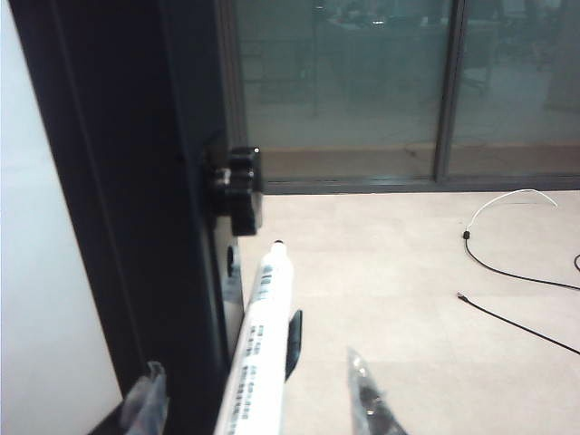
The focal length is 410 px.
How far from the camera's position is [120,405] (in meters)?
0.082

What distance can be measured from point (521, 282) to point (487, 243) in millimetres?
279

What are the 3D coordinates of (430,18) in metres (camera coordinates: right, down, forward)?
(0.599, -0.872, 1.827)

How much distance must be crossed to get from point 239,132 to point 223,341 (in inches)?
79.58

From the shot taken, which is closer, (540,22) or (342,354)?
(342,354)

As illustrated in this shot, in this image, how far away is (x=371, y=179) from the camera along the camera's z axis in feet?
7.154

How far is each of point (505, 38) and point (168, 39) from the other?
2.171 meters

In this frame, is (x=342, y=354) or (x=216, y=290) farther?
(x=342, y=354)

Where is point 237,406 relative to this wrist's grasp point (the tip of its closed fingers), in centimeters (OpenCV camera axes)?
(-0.4, 0.6, -0.2)

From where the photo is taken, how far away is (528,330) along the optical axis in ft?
4.221

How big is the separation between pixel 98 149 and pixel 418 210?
6.807ft

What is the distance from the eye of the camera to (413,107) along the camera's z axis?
2.006 m

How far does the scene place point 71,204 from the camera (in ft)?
0.309

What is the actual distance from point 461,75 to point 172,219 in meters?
2.120

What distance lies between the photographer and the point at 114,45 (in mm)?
70

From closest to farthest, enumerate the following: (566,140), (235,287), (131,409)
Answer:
(131,409) < (235,287) < (566,140)

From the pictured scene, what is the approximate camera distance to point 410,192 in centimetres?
221.5

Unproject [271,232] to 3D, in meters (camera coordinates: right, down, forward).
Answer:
(-0.109, 0.075, 1.891)

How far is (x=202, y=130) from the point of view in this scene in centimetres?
8.5

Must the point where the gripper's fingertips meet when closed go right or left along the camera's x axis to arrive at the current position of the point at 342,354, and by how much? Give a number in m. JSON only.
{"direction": "right", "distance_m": 0.148}

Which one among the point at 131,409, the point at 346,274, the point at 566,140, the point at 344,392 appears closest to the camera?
the point at 131,409

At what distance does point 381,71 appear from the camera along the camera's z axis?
193.4 centimetres

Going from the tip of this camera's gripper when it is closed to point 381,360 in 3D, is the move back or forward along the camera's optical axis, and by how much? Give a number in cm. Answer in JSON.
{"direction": "forward", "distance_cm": 110.1}

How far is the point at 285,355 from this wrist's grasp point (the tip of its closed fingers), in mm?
18

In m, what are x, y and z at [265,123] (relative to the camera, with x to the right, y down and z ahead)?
(-0.145, -0.460, 2.045)

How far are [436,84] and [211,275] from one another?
2.082 m

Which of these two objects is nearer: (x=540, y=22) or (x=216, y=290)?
(x=216, y=290)
